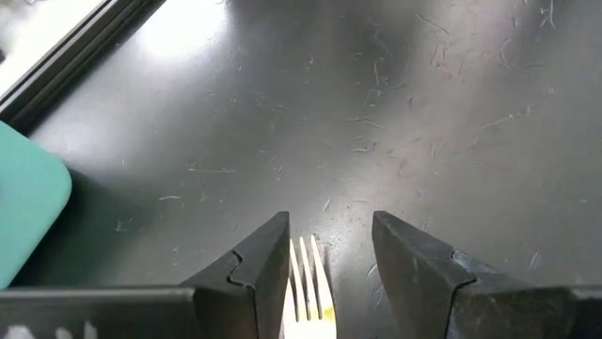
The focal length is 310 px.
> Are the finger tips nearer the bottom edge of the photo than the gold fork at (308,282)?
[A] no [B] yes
[A] no
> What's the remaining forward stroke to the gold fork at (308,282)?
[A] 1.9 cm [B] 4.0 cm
[B] 4.0 cm
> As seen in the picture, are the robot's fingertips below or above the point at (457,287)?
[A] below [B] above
[B] above
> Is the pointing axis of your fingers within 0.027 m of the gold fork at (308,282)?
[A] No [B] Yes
[A] No
